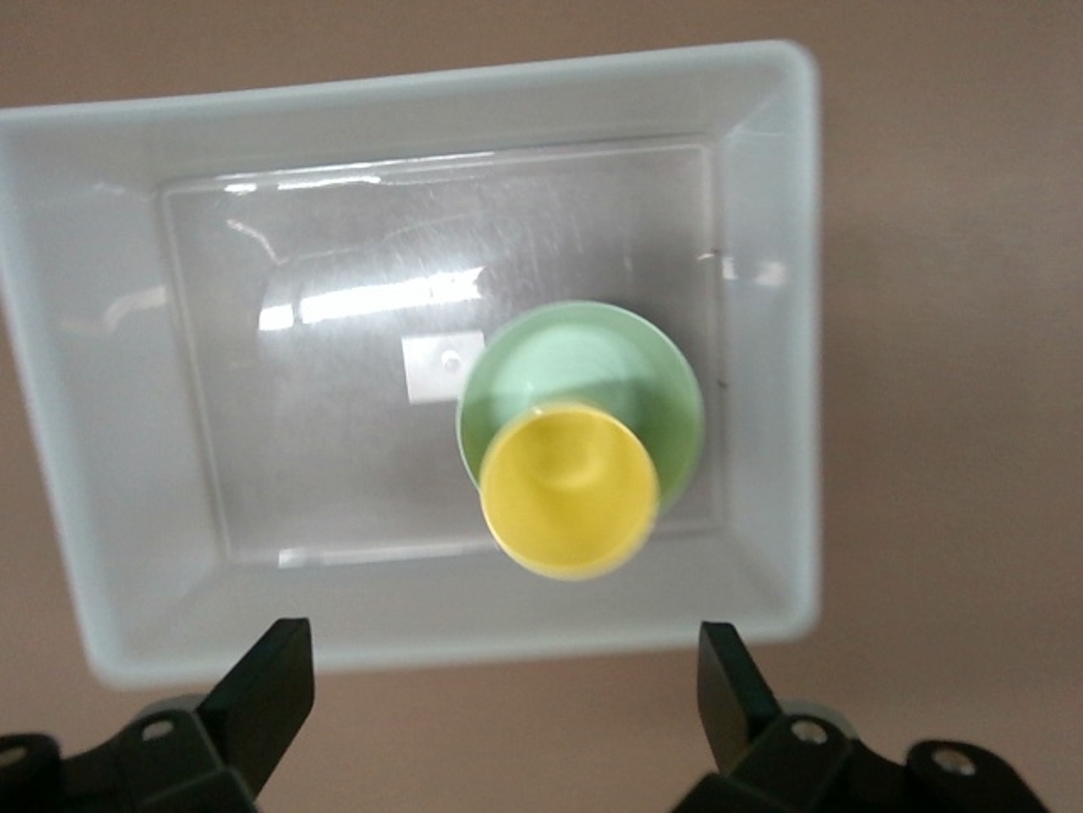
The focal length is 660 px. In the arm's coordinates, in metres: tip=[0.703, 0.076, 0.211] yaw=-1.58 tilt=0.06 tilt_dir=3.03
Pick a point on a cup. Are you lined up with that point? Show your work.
Cup: at (577, 481)
Spot straight below the gripper: (527, 495)
Gap right in the image ≈ 0.025 m
Gap up in the image ≈ 0.003 m
Image right, in the arm's axes = (cos(yaw), sin(yaw)) = (cos(-1.58), sin(-1.58)) = (-0.009, -1.000)
Image up, in the arm's axes = (-sin(yaw), cos(yaw)) = (1.000, -0.009)
Move = gap right * image right + gap up * image up = 0.025 * (-0.009, -1.000) + 0.003 * (1.000, -0.009) = (0.003, -0.025) m
New position = tip + move = (0.703, 0.076) + (0.003, -0.025) = (0.706, 0.051) m
Distance to move = sqrt(0.003^2 + (-0.025)^2) = 0.025 m
Lined up (within 0.02 m)? 0.025 >= 0.02, so no
